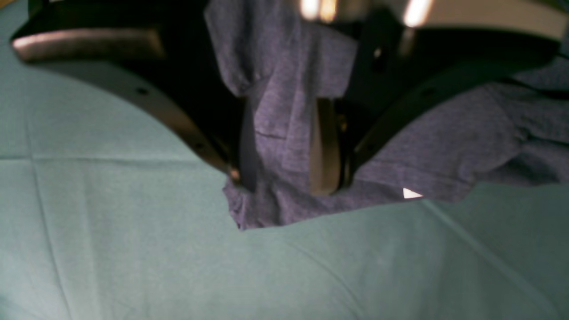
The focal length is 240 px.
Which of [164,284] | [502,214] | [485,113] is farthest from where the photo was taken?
[164,284]

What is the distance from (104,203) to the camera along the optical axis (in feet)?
0.903

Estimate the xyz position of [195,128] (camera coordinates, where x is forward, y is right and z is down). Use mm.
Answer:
(70, -26, -9)

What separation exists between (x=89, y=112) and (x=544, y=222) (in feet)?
1.544

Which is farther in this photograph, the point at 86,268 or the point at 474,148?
the point at 86,268

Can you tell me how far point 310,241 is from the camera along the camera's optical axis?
0.848 feet

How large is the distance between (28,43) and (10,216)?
414 mm

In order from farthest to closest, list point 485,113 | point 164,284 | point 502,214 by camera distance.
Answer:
1. point 164,284
2. point 502,214
3. point 485,113

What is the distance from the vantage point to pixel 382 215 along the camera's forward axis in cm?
24.3

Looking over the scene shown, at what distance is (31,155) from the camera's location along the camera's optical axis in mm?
272

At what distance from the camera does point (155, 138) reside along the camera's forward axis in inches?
9.88

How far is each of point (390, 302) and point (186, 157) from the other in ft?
0.889

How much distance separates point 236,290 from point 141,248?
122mm

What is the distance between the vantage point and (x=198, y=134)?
0.237ft

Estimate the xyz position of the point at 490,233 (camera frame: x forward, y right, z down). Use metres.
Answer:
(0.235, 0.200, 0.071)

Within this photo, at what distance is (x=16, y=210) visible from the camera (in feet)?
0.958

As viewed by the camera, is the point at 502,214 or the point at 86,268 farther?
the point at 86,268

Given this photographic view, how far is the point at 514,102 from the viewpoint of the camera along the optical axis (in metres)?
0.180

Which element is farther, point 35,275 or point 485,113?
point 35,275

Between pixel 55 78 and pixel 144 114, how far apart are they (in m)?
0.103

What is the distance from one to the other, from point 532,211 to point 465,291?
0.103 m

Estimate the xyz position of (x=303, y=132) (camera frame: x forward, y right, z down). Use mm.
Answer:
(196, 15, -23)

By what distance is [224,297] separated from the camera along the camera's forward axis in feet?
0.943
